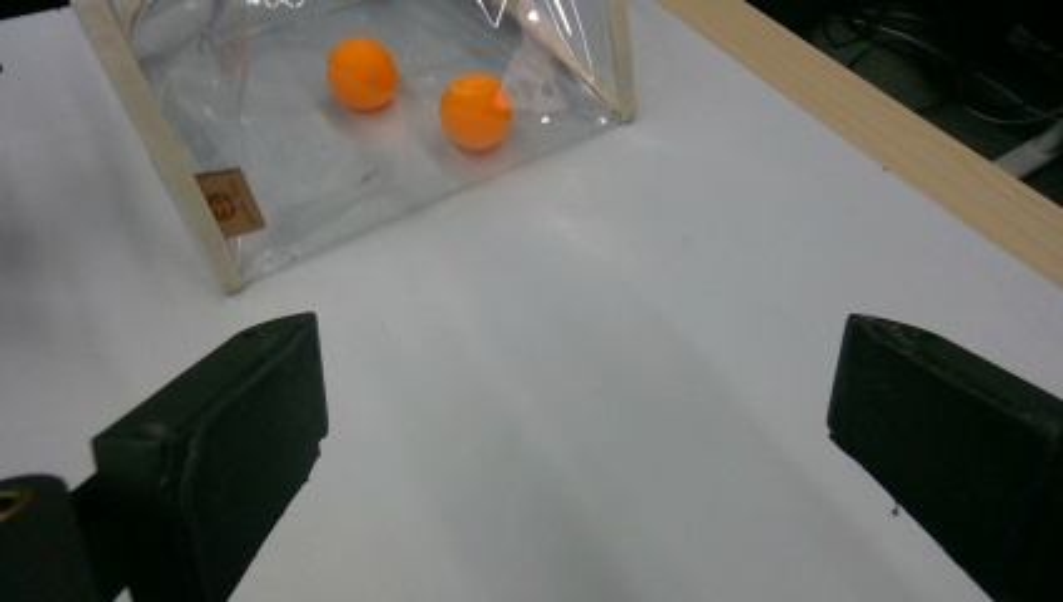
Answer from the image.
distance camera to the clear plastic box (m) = 0.328
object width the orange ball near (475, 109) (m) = 0.038
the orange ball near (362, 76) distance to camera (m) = 0.312
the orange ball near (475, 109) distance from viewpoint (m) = 0.284
